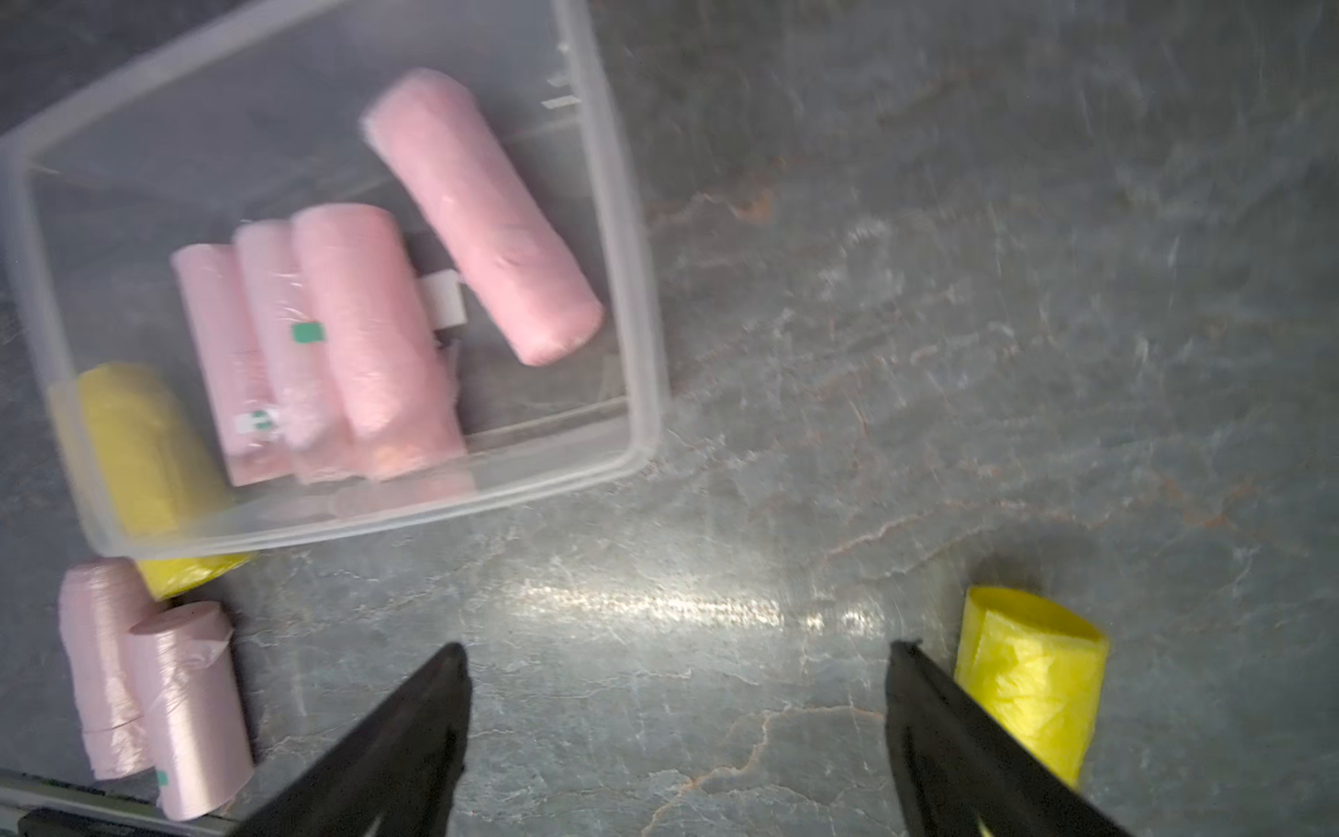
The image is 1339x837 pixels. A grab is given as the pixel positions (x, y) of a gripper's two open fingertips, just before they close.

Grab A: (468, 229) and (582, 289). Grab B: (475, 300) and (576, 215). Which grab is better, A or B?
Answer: B

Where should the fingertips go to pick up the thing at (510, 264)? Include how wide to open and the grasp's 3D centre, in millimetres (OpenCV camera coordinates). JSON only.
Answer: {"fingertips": [[445, 278], [569, 173]], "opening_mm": 88, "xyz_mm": [-90, -90, 251]}

